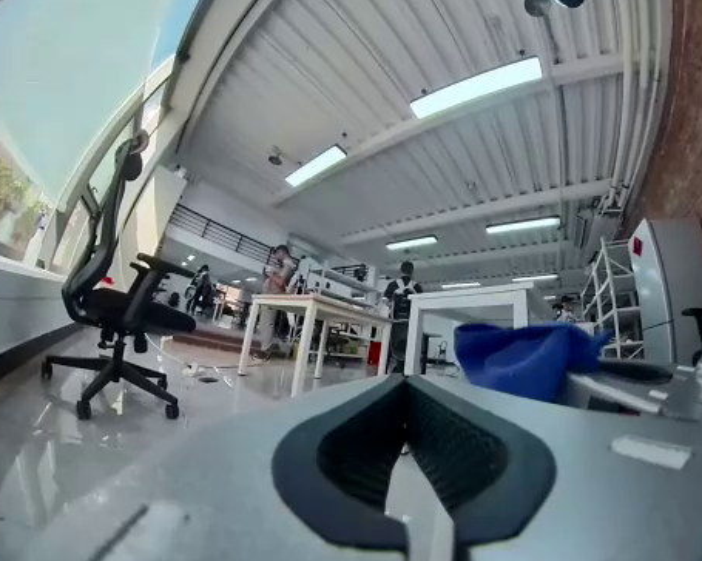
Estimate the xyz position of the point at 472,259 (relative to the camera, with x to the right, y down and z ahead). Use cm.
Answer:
(276.2, -45.5, 482.4)

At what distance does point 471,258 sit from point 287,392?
15.110 ft

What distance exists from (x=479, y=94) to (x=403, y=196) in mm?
2245

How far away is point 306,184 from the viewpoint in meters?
3.561

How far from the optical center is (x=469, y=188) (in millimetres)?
3013

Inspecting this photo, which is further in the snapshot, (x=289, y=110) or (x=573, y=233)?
(x=573, y=233)

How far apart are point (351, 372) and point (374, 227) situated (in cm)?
293.1

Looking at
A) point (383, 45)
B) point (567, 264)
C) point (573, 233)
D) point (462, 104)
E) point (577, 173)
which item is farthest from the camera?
point (567, 264)

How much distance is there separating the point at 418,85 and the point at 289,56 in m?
1.336

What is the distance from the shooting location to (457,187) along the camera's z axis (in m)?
3.079

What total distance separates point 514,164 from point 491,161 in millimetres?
322

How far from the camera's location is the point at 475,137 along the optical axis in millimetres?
2160

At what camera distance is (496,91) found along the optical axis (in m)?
1.333

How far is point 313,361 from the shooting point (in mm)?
4160

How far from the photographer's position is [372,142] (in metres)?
2.537

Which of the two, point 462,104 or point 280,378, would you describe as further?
point 280,378

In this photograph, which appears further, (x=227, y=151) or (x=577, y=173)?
(x=227, y=151)

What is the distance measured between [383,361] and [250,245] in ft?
13.139

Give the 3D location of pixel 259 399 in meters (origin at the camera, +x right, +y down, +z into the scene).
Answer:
(-0.615, 0.782, 1.470)

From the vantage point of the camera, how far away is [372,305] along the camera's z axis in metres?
5.207

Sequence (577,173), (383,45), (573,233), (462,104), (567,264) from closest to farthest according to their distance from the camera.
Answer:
(383,45), (462,104), (577,173), (573,233), (567,264)

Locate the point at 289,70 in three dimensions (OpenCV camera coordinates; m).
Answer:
(-0.747, -2.134, 1.903)

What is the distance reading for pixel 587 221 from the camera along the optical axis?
246.3 centimetres
